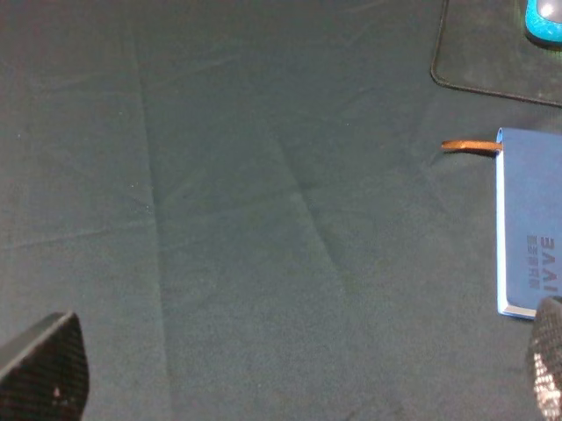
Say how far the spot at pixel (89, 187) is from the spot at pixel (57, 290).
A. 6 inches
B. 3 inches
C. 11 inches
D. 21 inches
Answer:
B
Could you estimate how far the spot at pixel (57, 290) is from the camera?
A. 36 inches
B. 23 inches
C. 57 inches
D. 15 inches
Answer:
D
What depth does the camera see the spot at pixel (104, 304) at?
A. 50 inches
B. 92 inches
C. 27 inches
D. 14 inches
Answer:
D
